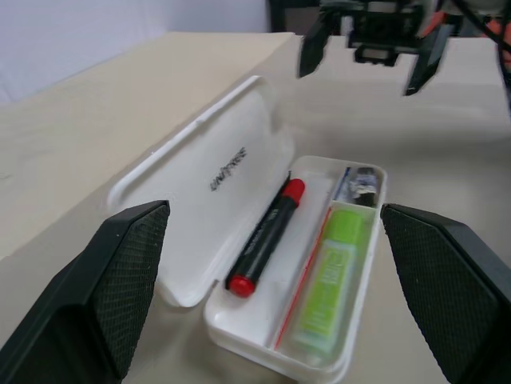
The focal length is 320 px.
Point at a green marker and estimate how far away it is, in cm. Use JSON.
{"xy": [318, 324], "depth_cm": 18.0}
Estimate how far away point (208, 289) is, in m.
0.218
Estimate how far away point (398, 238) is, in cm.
9.4
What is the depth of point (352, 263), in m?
0.209
